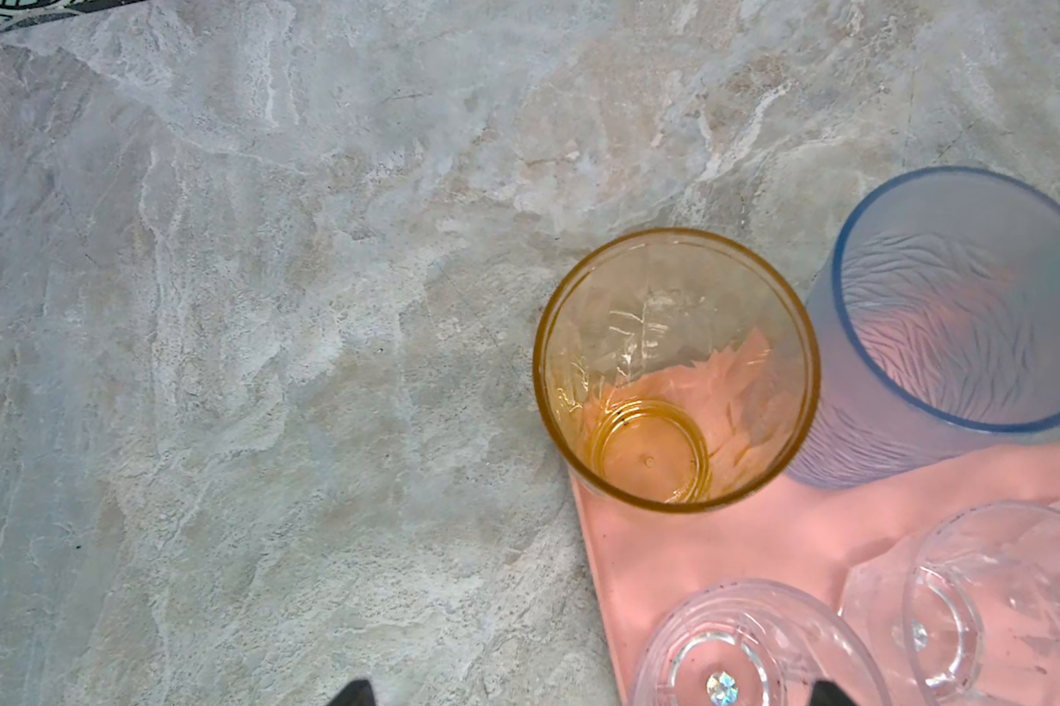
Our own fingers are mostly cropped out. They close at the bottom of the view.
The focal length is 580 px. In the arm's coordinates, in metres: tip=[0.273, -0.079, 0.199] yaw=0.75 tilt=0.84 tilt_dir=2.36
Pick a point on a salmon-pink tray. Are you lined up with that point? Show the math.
Salmon-pink tray: pixel (794, 535)
Where the gripper would land if it went straight down: (611, 639)
Error right in the picture ≈ 0.092 m
Error up in the picture ≈ 0.044 m
Picture right, in the arm's axes = (cos(yaw), sin(yaw)) = (cos(0.75), sin(0.75)) = (0.732, 0.682)
Picture up, in the arm's axes = (-sin(yaw), cos(yaw)) = (-0.682, 0.732)
Move = error right × picture right + error up × picture up = 0.092 × (0.732, 0.682) + 0.044 × (-0.682, 0.732) = (0.037, 0.095) m
New position = tip + move = (0.273, -0.079) + (0.037, 0.095) = (0.310, 0.016) m
Length of the move = √(0.037² + 0.095²) = 0.102 m
Lined up (within 0.02 m)? 0.102 ≥ 0.02, so no
